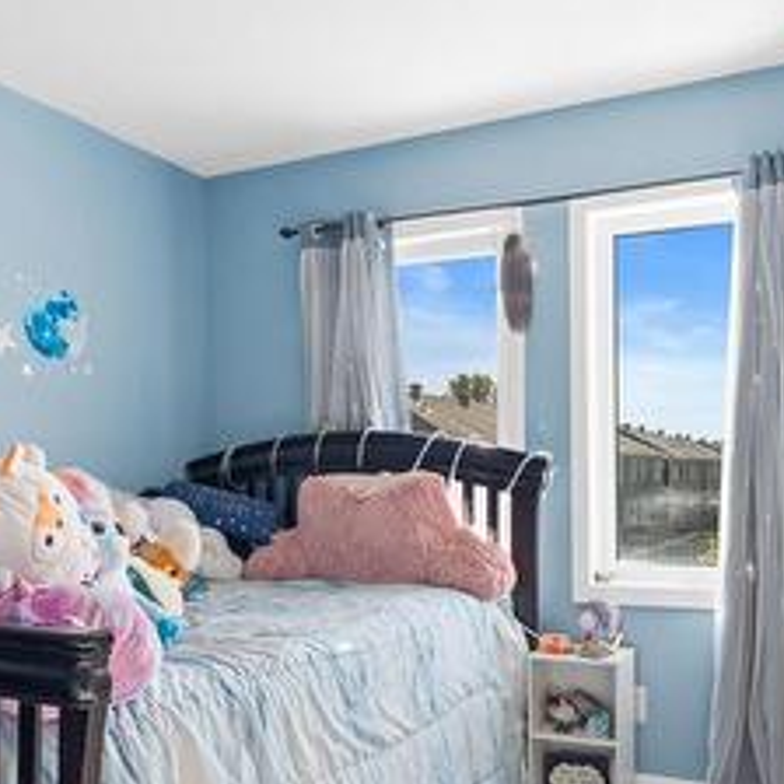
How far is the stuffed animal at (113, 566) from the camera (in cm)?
182.7
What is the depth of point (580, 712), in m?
2.936
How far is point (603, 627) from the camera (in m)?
2.941
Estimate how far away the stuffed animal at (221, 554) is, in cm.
306.4
